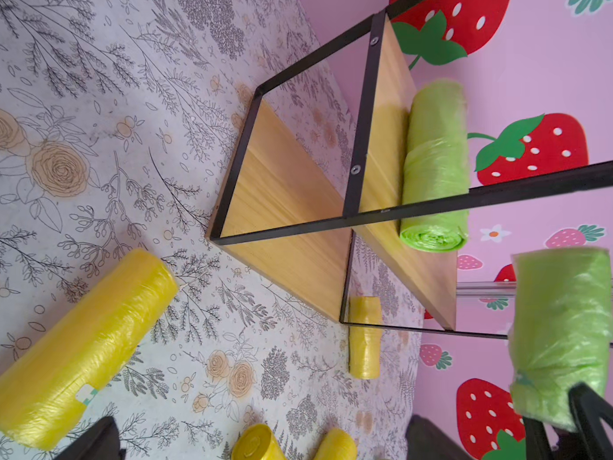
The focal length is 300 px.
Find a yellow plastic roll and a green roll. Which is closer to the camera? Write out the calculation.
Yellow plastic roll: at (35, 402), depth: about 17.6 cm
Green roll: at (561, 334), depth: about 22.3 cm
Depths: 17.6 < 22.3
Closer to the camera: yellow plastic roll
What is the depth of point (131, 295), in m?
0.218
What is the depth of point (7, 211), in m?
0.203
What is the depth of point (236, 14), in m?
0.375
